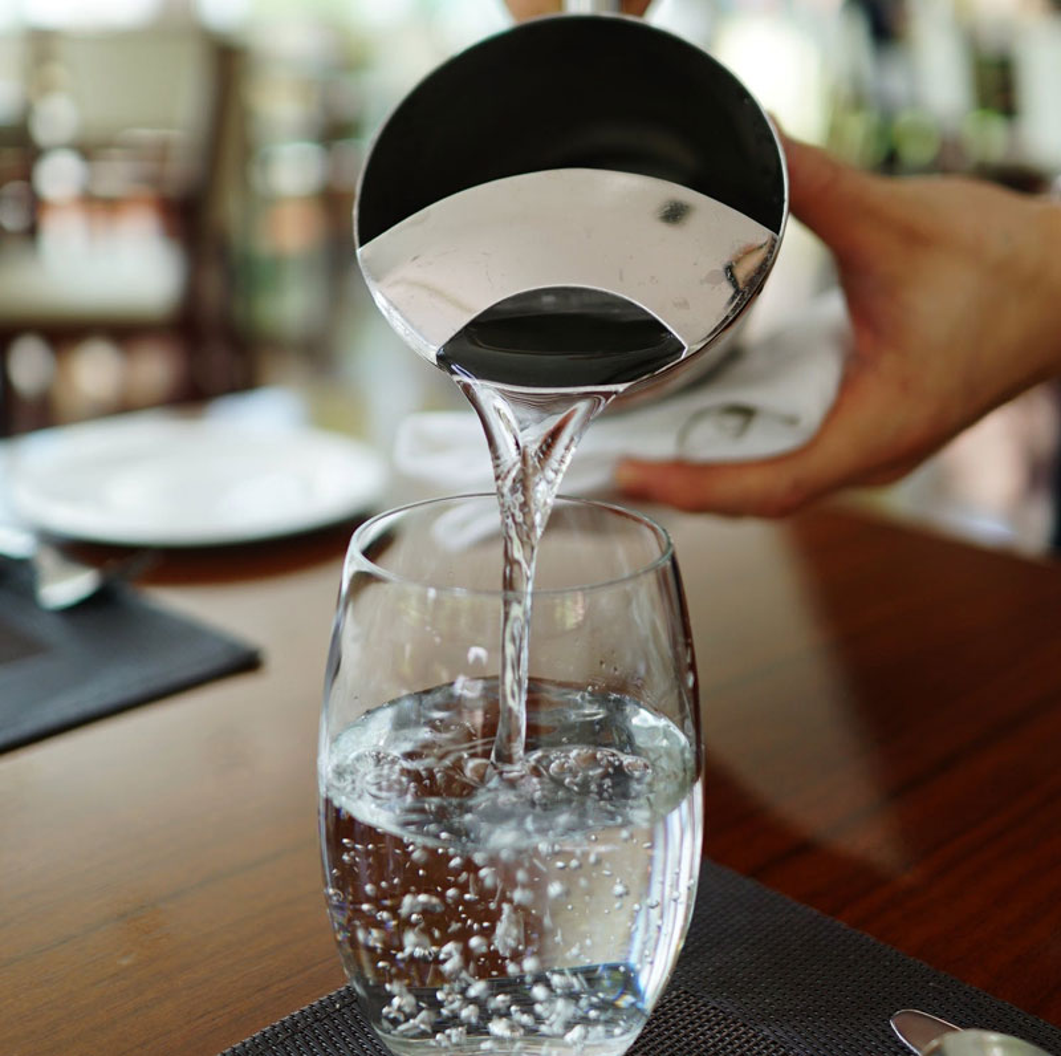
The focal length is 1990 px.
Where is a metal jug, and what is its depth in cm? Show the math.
Position in the image: (573, 200)
Edges: (354, 212), (784, 189)
Size in pixels = √((784 - 354)² + (212 - 189)²) = 431 px
True size ≈ 10.2 cm
Distance = focal length · true size / size in pixels = 1990 · 10.2 / 431 = 47.1 cm
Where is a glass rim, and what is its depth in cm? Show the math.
Position in the image: (500, 592)
Edges: (346, 552), (673, 547)
Size in pixels = √((673 - 346)² + (552 - 547)²) = 327 px
True size ≈ 6.8 cm
Distance = focal length · true size / size in pixels = 1990 · 6.8 / 327 = 41.4 cm
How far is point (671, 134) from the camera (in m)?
0.478
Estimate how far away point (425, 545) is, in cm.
43.0
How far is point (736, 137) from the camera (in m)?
0.475
